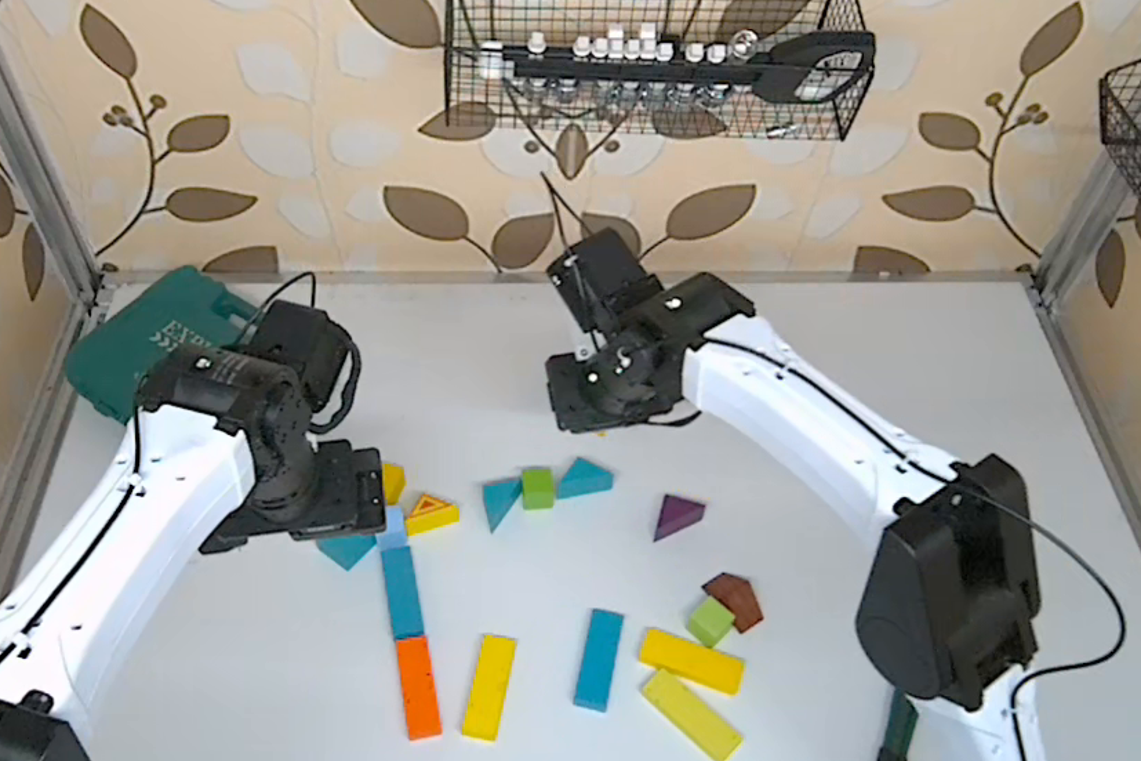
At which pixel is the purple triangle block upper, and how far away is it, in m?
(675, 514), 1.000 m
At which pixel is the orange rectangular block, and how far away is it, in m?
(418, 694), 0.901 m
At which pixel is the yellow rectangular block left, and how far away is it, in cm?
(489, 687), 90.4 cm
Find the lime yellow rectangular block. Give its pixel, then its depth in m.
(713, 735), 0.877 m
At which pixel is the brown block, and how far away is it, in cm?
(731, 589), 95.0 cm
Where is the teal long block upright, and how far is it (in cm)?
(598, 651), 92.8 cm
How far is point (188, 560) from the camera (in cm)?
53.6
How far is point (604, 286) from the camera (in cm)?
75.0
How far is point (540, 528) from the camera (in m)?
1.014
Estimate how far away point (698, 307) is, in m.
0.694
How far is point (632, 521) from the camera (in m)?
1.010
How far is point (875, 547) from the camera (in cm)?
56.7
